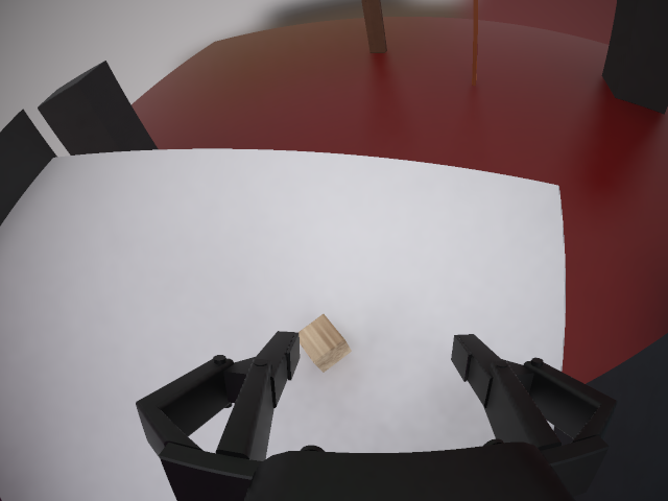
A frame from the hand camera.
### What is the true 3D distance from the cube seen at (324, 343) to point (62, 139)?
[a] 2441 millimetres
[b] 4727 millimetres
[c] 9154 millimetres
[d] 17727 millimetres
a

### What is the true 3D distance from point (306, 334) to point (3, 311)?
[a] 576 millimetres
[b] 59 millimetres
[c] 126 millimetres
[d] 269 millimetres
a

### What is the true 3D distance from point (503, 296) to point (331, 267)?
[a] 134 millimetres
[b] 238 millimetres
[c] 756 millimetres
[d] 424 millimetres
a

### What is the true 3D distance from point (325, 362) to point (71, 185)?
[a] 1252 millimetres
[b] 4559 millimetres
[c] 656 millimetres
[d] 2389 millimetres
c

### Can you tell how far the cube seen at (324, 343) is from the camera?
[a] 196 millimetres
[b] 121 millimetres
a

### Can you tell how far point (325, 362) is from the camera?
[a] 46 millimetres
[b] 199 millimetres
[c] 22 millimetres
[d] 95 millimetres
b

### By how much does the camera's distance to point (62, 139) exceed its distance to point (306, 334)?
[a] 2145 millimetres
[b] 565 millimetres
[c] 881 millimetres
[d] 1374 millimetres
d

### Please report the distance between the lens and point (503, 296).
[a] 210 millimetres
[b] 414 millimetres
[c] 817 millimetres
a

